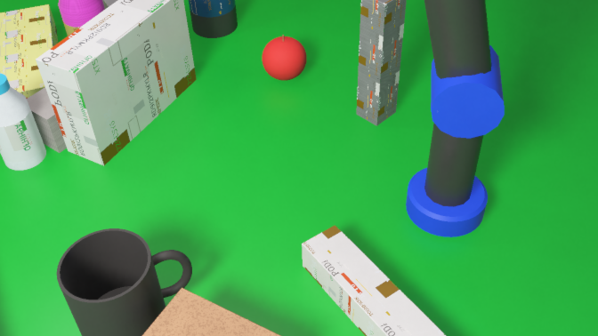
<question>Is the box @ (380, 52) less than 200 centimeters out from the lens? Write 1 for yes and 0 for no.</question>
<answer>1</answer>
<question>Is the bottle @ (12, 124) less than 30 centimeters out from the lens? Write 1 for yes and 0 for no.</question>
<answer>0</answer>
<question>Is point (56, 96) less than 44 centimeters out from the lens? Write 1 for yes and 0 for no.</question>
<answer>0</answer>
